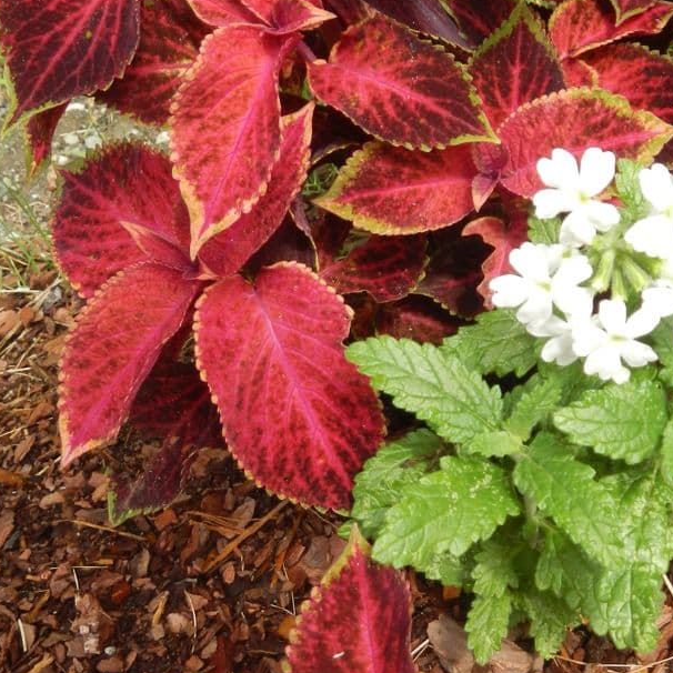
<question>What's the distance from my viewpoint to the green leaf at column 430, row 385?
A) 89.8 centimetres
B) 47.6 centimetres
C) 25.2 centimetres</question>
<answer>B</answer>
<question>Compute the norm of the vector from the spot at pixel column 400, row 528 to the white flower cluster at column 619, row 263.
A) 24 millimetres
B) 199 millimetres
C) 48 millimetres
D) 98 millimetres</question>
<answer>D</answer>
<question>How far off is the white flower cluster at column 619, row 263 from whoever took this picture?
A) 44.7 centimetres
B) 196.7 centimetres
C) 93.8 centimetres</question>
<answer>A</answer>
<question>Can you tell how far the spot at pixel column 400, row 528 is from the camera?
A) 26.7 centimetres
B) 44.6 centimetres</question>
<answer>B</answer>
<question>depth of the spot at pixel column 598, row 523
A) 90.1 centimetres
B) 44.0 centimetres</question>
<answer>B</answer>
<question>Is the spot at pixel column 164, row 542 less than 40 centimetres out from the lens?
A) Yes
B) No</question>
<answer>B</answer>
